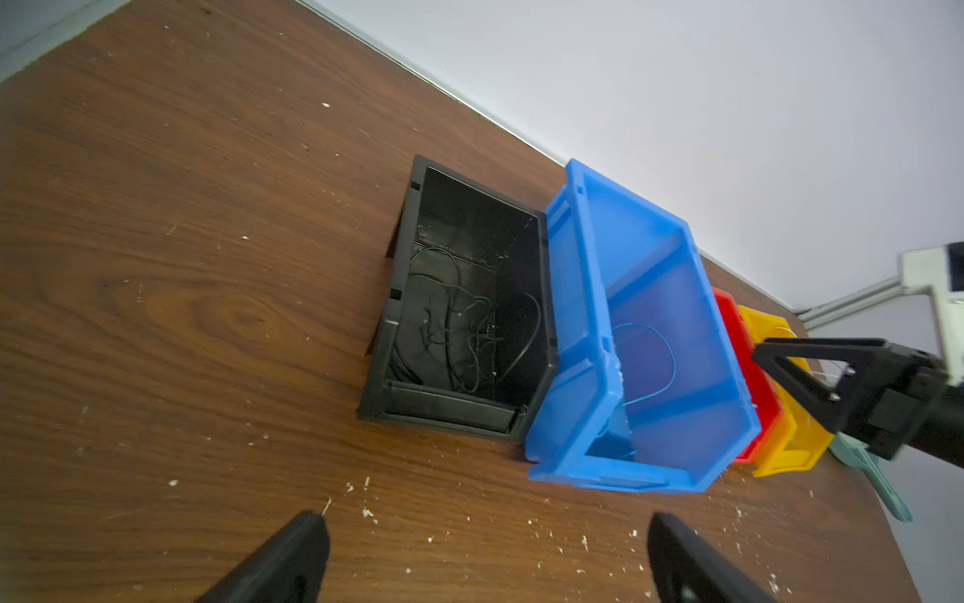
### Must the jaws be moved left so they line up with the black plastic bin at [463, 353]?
yes

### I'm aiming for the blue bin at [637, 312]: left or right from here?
right

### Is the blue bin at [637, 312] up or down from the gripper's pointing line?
down

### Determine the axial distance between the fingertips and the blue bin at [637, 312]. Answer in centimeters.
27.6

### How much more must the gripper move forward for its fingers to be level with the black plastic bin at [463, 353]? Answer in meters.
0.192

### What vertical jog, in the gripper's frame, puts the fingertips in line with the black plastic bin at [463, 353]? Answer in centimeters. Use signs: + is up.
-6.4

